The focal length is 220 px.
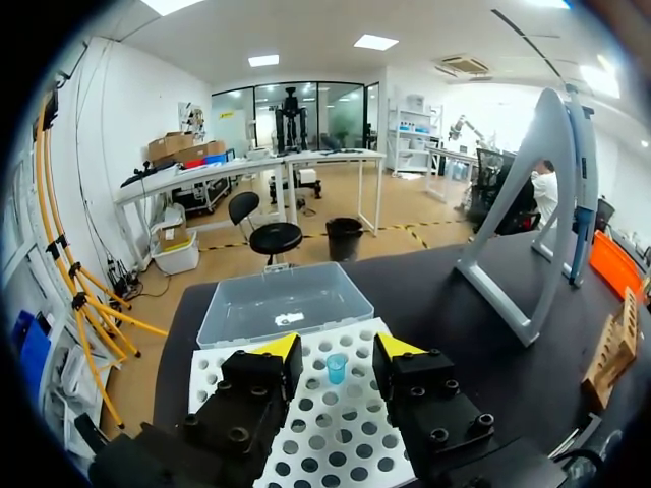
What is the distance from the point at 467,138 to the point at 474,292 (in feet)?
12.361

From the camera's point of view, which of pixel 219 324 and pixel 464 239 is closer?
pixel 219 324

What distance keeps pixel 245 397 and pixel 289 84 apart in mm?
5903

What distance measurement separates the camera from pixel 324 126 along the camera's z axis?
4838 millimetres

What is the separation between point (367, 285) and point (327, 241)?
64.77 inches

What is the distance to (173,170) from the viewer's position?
47.66 inches

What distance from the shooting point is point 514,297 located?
0.750 ft

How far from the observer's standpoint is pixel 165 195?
1966 millimetres

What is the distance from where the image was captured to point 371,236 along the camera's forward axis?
1.968 metres

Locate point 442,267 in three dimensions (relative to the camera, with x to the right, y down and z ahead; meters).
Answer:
(0.157, 0.019, 0.292)

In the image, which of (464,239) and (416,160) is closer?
(464,239)

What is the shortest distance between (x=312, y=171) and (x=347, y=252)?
5.625 feet

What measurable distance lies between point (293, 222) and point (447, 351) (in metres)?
1.657

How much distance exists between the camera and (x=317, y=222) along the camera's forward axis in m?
2.230

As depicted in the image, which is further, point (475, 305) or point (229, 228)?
point (229, 228)

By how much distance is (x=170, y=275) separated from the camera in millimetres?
1432

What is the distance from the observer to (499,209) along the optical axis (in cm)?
20.1

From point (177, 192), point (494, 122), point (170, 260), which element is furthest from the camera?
point (494, 122)

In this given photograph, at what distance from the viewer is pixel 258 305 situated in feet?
0.730

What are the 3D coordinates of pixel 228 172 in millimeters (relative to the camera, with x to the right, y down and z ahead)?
(-749, -573, 1286)

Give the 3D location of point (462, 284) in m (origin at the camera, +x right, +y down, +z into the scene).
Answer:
(0.173, 0.041, 0.260)

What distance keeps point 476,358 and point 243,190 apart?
386.3 centimetres

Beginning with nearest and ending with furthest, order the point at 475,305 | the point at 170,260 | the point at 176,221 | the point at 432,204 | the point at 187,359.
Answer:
the point at 187,359 < the point at 475,305 < the point at 170,260 < the point at 176,221 < the point at 432,204
